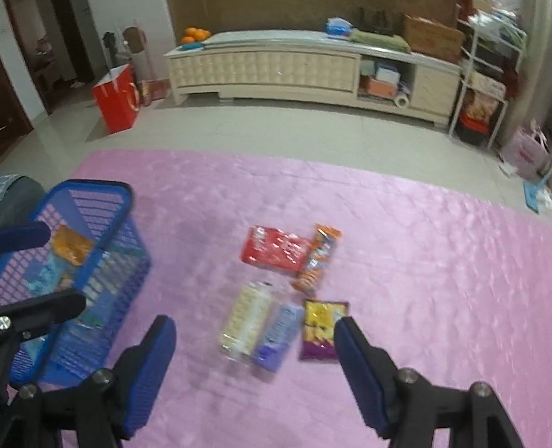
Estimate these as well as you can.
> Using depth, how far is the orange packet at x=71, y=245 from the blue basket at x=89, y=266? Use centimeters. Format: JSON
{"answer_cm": 16}
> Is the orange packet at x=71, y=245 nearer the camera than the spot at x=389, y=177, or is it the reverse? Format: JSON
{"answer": "orange packet at x=71, y=245"}
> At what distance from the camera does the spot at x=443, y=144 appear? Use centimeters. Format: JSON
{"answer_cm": 131}
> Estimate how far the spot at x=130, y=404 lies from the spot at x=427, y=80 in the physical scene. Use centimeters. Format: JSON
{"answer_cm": 167}
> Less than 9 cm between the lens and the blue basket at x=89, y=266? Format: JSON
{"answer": false}
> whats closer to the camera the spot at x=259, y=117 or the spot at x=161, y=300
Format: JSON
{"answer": "spot at x=161, y=300"}
